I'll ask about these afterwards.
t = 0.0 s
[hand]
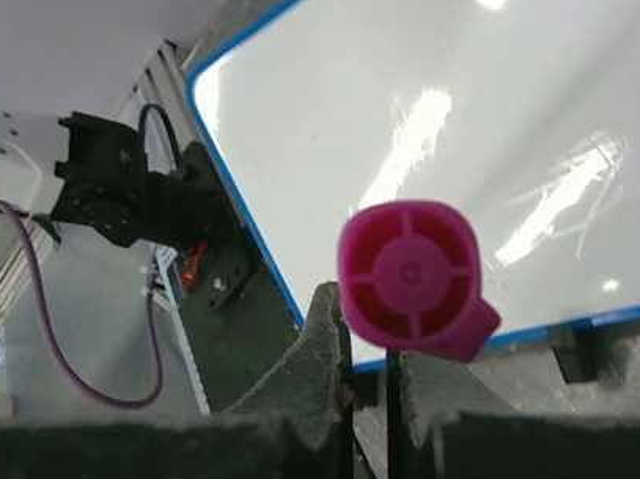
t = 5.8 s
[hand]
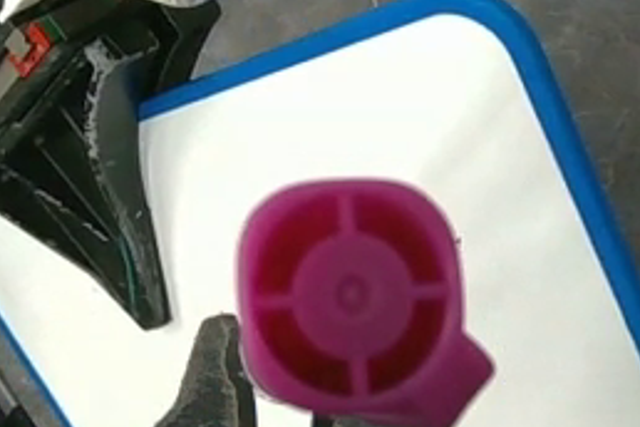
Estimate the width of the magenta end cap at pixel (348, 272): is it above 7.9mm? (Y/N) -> Y
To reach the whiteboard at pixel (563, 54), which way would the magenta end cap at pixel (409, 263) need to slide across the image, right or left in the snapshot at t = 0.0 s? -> right
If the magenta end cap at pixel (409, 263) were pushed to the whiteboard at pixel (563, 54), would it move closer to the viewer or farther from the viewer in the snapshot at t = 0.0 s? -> farther
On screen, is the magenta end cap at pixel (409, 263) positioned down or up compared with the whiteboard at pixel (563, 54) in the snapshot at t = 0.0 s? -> down
